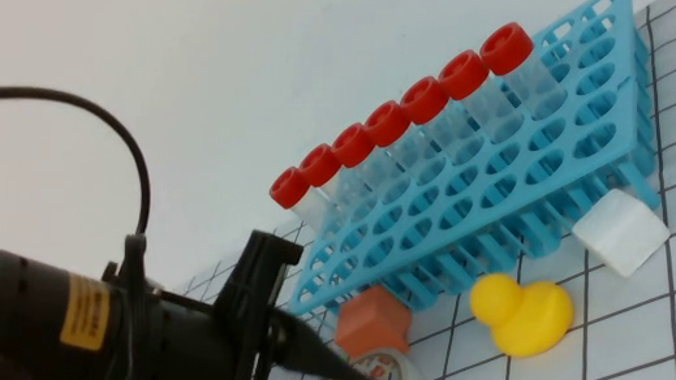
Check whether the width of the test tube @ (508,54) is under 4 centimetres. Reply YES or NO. YES
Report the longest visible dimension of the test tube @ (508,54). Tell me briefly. Measured along its longest side, the test tube @ (508,54) is about 5.8 centimetres.
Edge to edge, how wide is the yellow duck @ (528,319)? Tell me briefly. The yellow duck @ (528,319) has a width of 4.9 centimetres.
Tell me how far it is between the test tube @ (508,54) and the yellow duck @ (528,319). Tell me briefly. Taking depth into account, the test tube @ (508,54) and the yellow duck @ (528,319) are 15.0 centimetres apart.
